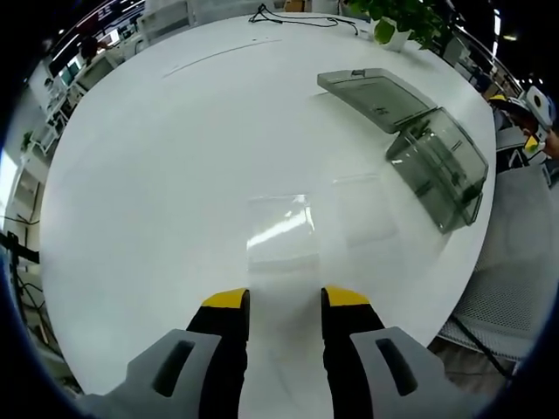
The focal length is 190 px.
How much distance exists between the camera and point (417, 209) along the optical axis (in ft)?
0.489

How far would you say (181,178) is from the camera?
151 millimetres

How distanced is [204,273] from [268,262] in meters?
0.050

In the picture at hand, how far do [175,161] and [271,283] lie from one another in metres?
0.146

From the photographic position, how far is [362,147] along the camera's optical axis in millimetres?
172

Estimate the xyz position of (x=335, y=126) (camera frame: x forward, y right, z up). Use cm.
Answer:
(18.1, 5.7, 9.0)

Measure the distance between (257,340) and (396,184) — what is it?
184 mm

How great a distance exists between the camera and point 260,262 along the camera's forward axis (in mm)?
128

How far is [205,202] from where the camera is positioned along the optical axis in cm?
14.4

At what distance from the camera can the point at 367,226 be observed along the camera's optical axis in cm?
14.1

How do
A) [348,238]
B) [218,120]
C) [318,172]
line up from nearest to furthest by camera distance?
[348,238]
[318,172]
[218,120]

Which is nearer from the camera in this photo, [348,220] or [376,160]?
[348,220]

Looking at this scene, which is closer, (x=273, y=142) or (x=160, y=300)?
(x=160, y=300)

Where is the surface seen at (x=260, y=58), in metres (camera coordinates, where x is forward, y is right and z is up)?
(0.248, -0.041, 0.272)

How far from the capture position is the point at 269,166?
158 millimetres

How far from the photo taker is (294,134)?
17.3 cm

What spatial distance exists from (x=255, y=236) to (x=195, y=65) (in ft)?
1.153
